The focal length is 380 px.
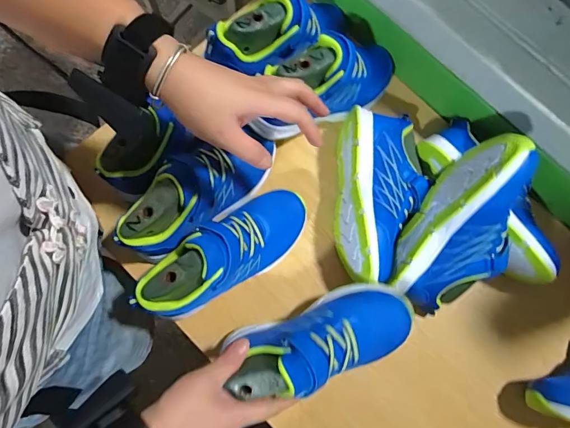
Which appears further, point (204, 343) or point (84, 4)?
point (204, 343)

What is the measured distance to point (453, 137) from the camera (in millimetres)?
499

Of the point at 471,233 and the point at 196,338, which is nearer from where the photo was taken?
the point at 471,233

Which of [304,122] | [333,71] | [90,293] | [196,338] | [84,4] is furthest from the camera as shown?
[196,338]

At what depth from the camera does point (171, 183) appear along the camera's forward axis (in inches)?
16.86

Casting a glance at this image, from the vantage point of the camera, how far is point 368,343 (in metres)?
0.424

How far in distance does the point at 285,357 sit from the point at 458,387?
0.263 meters

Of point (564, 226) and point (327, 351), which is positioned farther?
point (564, 226)

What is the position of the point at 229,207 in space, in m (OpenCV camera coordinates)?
(-0.074, -0.009, 0.508)

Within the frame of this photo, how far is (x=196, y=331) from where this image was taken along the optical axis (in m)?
0.499

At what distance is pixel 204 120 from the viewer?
324mm

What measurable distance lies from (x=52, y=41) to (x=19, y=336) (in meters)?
0.225

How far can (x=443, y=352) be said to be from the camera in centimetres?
50.7

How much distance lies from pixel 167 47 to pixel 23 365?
9.64 inches

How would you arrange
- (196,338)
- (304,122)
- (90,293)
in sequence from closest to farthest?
(304,122)
(90,293)
(196,338)

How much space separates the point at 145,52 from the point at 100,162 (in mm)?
187

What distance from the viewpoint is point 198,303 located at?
1.521 ft

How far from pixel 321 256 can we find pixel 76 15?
0.373 metres

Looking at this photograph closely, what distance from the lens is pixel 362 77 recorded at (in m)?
0.508

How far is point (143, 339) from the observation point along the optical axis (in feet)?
1.879

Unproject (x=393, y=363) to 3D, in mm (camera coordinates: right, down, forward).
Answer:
(142, 196, 504)

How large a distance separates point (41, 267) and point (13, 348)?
0.053 meters

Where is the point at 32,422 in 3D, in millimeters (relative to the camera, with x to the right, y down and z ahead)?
(-277, 228, 421)
